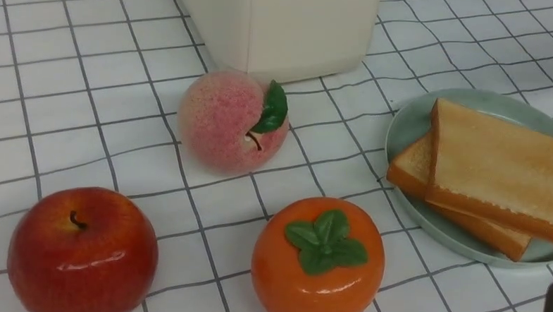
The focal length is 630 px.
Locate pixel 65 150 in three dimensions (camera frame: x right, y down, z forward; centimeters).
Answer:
(-15.4, -0.4, 48.9)

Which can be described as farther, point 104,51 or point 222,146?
point 104,51

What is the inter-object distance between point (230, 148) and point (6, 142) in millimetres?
168

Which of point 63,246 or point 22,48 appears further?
point 22,48

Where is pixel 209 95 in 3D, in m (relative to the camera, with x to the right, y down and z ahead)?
(-0.046, -0.041, 0.446)

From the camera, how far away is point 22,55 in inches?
21.92

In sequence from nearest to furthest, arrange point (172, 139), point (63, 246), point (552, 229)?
1. point (63, 246)
2. point (552, 229)
3. point (172, 139)

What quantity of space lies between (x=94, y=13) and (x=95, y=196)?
11.15 inches

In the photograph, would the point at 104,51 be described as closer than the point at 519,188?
No

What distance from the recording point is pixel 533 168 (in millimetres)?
469

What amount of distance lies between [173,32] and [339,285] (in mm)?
331

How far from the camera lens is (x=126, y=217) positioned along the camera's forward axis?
0.373 meters

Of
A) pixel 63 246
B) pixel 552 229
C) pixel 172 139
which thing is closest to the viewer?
pixel 63 246

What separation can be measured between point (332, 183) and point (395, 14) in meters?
0.267

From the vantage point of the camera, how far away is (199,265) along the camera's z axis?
436mm

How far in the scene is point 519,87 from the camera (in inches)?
24.70

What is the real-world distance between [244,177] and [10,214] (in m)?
0.161

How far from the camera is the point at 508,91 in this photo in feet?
2.027

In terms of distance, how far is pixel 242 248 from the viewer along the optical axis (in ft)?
1.477

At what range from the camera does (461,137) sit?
0.487 metres

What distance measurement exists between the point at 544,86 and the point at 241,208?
357mm

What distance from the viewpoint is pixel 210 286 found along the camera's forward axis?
1.396 ft

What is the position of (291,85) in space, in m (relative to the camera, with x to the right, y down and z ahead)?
(0.014, -0.063, 0.573)
